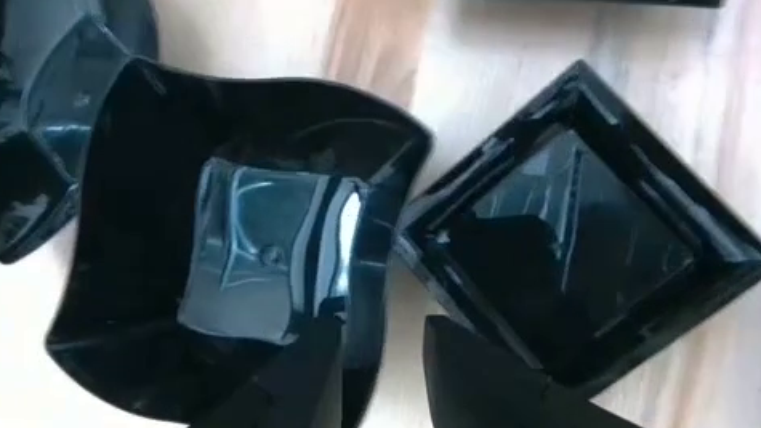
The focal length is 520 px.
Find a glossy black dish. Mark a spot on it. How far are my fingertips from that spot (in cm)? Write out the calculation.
Where the fingertips would meet: at (386, 342), depth ≈ 11.0 cm
Glossy black dish: at (575, 246), depth ≈ 13.1 cm
Forward = object depth - fingertip depth = 13.1 - 11.0 = 2.1 cm
Right of the fingertips ≈ 5.0 cm
Down from the fingertips ≈ -2.1 cm
Total distance = √(forward² + right² + down²) = √(2.1² + 5.0² + (-2.1)²) = 5.8 cm
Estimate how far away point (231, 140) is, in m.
0.149
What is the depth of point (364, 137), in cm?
13.4
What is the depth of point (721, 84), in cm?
12.7
